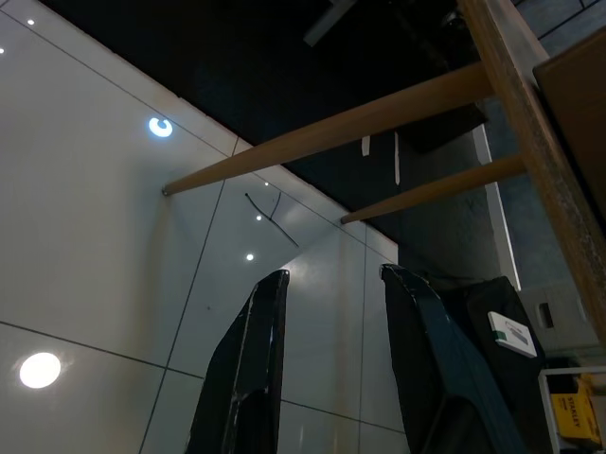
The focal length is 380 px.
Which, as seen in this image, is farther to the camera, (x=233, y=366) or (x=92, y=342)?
(x=92, y=342)

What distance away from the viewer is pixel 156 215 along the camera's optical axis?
90.0cm

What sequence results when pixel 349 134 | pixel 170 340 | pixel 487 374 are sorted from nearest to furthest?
pixel 487 374, pixel 349 134, pixel 170 340

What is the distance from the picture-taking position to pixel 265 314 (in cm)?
8.7

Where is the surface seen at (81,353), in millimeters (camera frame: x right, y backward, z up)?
(-405, -692, -246)

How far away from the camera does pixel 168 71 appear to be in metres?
0.983

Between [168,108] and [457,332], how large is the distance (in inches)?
42.33

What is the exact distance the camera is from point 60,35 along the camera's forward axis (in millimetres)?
890

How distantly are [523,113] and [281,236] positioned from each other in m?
0.860

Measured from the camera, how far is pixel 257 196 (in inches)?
44.84

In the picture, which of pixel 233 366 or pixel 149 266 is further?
pixel 149 266

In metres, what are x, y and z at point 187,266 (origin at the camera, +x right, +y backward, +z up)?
(-0.273, -0.905, -0.111)

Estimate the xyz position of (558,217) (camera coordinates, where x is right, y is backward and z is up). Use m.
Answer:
(0.215, -0.317, 0.002)

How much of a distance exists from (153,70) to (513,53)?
2.796 feet

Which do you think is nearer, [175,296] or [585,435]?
[175,296]

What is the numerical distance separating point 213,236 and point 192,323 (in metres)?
0.229

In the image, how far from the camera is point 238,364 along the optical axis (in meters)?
0.074

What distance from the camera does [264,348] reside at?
0.077 metres

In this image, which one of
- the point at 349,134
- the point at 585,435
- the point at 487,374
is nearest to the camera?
the point at 487,374

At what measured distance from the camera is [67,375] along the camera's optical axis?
663 millimetres

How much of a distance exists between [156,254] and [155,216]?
96mm

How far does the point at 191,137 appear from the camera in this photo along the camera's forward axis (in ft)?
3.440

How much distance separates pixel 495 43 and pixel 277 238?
0.849 m
